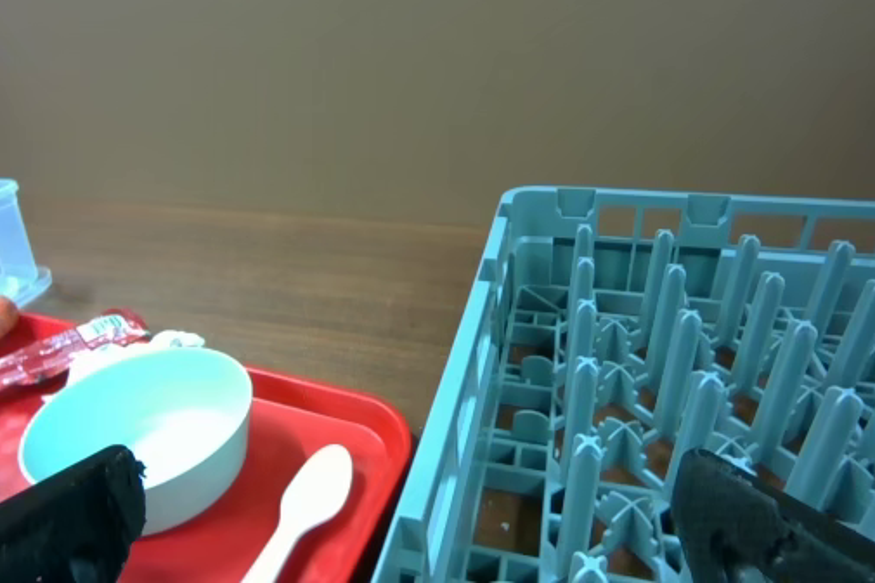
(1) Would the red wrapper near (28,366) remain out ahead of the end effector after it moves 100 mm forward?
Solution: yep
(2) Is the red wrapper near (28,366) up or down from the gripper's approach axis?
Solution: down
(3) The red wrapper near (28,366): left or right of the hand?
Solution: left
